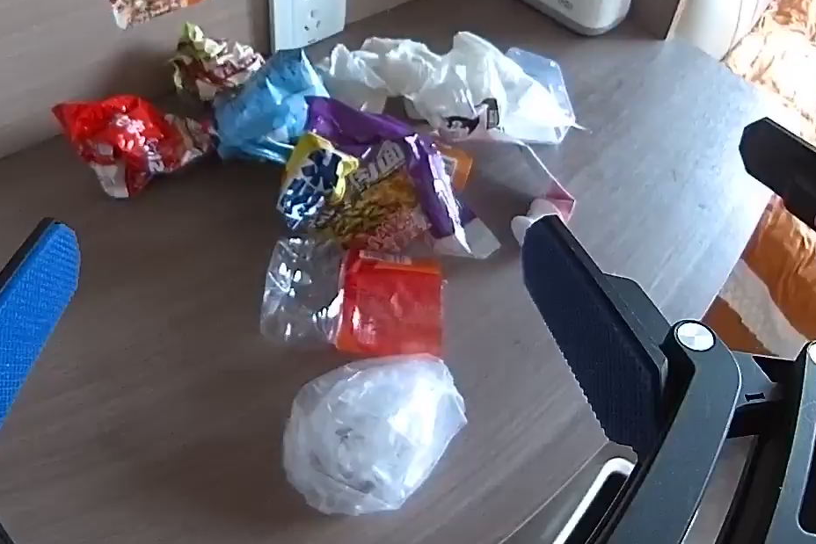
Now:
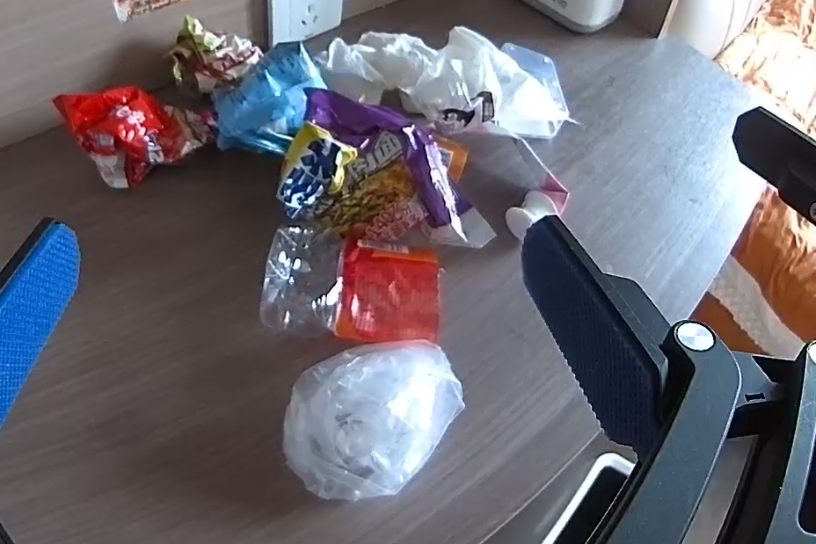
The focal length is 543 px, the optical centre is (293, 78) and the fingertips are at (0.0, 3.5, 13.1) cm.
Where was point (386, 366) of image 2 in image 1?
[387, 380]
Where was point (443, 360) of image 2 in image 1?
[445, 374]
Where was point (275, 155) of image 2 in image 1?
[276, 164]
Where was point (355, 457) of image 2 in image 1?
[356, 472]
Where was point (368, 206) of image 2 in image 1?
[370, 217]
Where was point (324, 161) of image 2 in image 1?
[325, 171]
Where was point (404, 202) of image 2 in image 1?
[406, 213]
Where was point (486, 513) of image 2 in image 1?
[489, 527]
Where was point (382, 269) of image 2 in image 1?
[385, 281]
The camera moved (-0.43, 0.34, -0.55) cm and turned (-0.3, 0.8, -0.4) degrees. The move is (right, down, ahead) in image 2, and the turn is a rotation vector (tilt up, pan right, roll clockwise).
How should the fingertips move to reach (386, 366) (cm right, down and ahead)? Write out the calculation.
Same point in image 1: (387, 380)
Lens distortion: too large to triangulate
Depth by eye ≈ 23.4 cm
Right of the camera ≈ 4.5 cm
Down from the camera ≈ 14.0 cm
Offset = (right, down, depth) - fingertips = (4.5, 14.0, 23.4) - (0.0, 3.5, 13.1) = (4.5, 10.5, 10.3) cm
Between the fingers? no
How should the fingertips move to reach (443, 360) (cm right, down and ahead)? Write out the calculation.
Same point in image 1: (445, 374)
Lens distortion: too large to triangulate
Depth by eye ≈ 24.6 cm
Right of the camera ≈ 7.8 cm
Down from the camera ≈ 14.7 cm
Offset = (right, down, depth) - fingertips = (7.8, 14.7, 24.6) - (0.0, 3.5, 13.1) = (7.8, 11.2, 11.5) cm
Between the fingers? no
